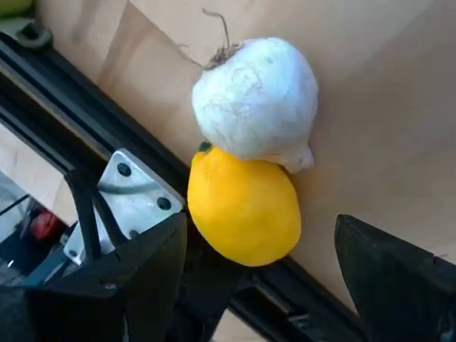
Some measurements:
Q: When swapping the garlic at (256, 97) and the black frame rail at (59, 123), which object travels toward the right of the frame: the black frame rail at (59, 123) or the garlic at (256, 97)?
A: the black frame rail
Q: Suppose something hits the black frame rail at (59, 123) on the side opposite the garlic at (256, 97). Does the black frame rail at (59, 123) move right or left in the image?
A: right
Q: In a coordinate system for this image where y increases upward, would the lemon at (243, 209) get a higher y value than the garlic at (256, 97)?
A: no
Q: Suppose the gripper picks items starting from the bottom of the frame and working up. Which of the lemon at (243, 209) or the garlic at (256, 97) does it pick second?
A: the garlic
